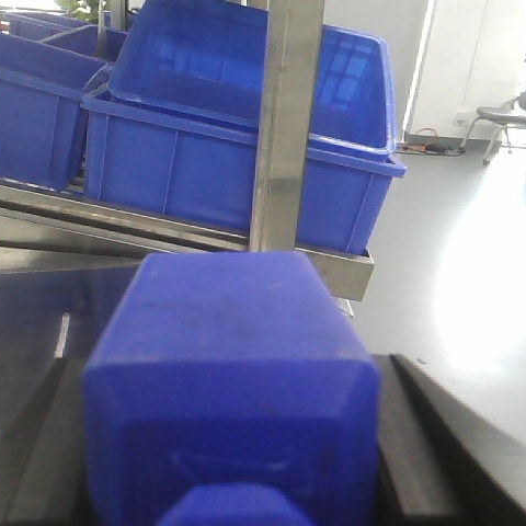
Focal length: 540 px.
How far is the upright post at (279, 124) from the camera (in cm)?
68.3
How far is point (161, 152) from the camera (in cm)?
78.0
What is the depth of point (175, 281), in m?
0.11
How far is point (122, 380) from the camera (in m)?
0.07
